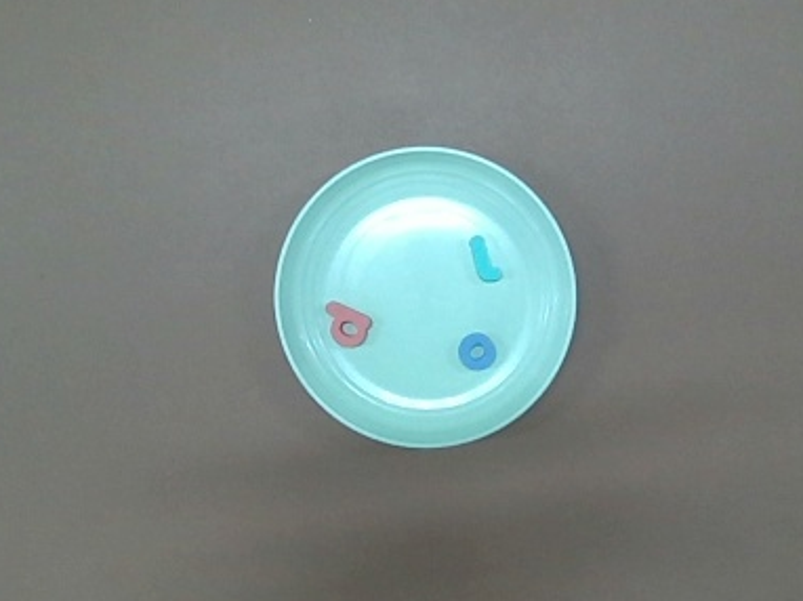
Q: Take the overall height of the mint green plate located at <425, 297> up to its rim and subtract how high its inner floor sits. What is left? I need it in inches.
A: 0.8in
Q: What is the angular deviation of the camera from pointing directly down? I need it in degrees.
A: 4°
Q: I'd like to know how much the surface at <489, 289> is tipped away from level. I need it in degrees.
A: 2°
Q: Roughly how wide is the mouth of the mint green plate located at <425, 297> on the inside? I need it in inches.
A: 7.3in
